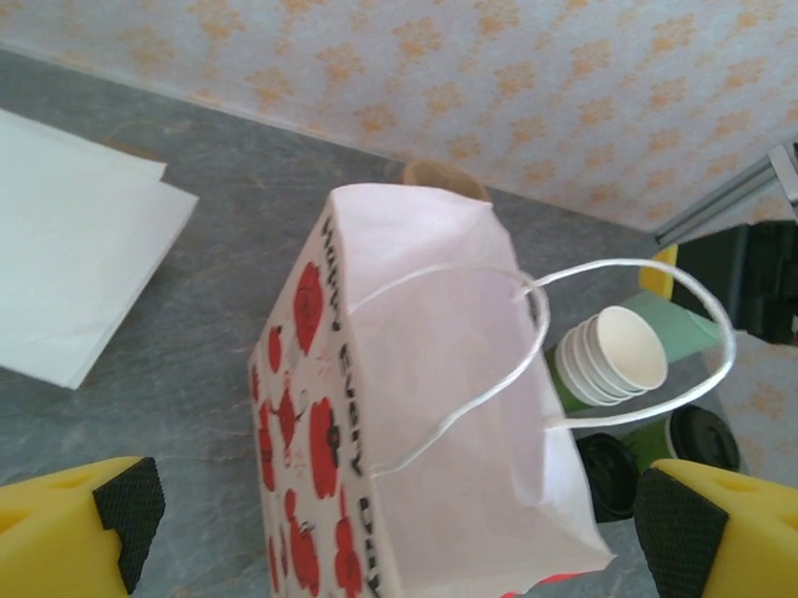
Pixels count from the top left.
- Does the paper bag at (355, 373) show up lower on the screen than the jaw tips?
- no
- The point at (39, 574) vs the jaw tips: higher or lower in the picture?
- lower
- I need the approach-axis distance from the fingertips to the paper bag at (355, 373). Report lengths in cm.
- approx. 11.7cm
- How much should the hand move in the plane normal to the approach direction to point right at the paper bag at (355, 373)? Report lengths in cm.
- left by 2.0cm, down by 5.5cm
